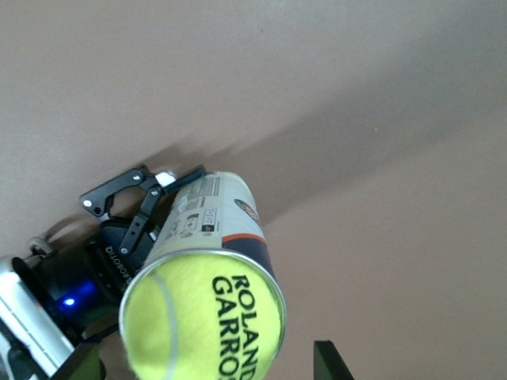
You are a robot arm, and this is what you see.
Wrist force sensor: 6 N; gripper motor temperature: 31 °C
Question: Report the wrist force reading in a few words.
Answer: 6 N

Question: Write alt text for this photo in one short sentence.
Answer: A robotic gripper beside an open can with a Roland Garros tennis ball at its end, against a plain brownish surface.

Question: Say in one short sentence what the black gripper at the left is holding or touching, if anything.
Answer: The black gripper at the left is touching a cylindrical can.

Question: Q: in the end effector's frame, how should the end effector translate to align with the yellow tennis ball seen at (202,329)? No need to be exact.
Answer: Just 0 cm left and 2 cm up.

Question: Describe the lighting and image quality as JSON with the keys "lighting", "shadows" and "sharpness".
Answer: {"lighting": "dim indoor light", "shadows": "a long soft shadow stretching to the upper right", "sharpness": "slightly soft, but large print is readable"}

